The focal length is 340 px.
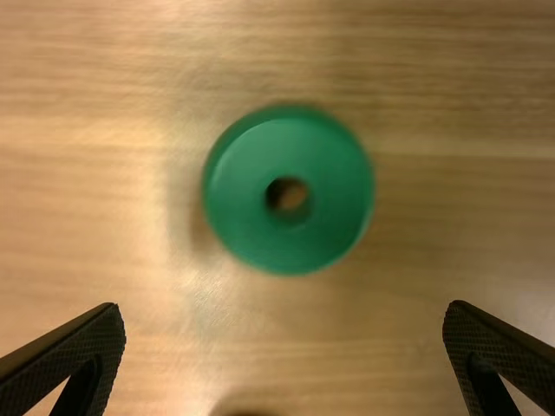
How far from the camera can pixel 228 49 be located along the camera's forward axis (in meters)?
0.11

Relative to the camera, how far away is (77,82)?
0.11 m

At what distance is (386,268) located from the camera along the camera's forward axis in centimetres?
13.2

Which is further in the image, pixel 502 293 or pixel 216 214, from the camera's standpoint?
pixel 502 293

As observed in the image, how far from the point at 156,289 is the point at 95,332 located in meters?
0.07

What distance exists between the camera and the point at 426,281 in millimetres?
134

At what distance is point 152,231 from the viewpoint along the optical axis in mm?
128

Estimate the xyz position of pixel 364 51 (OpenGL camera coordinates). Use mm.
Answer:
(28, 51, -110)

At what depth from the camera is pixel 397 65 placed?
11.2 cm

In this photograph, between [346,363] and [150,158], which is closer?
[150,158]

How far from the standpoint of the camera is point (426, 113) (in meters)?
0.12

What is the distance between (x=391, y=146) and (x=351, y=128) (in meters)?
0.02

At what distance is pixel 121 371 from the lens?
0.14 metres

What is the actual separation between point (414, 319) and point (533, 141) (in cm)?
8.0

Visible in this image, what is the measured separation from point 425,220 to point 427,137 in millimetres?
31

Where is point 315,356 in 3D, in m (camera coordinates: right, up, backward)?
(0.015, -0.064, -0.144)

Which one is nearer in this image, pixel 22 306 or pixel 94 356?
pixel 94 356
